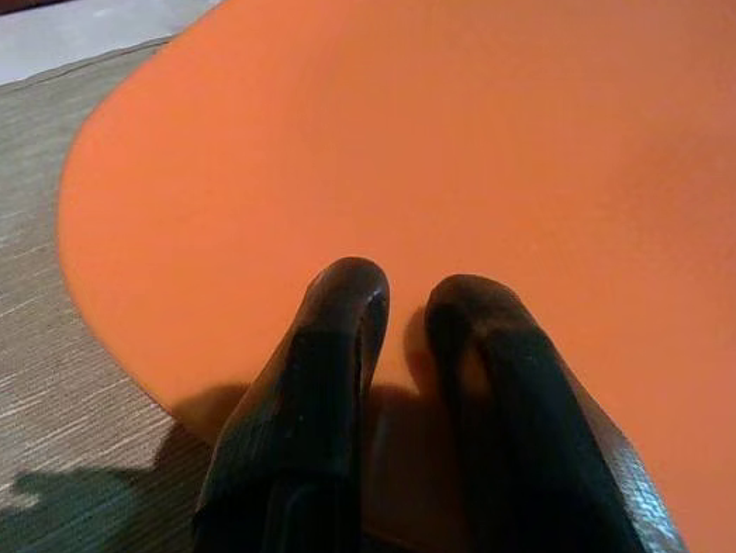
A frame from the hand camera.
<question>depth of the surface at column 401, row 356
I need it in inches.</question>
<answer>4.2 inches</answer>
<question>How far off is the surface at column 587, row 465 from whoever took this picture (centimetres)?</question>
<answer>6.1 centimetres</answer>
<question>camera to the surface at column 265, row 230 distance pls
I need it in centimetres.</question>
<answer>13.3 centimetres</answer>
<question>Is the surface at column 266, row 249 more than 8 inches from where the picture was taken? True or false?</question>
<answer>false</answer>
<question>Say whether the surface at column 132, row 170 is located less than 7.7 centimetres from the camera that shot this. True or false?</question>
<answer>false</answer>
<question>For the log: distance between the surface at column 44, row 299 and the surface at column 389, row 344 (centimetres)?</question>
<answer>9.0 centimetres</answer>
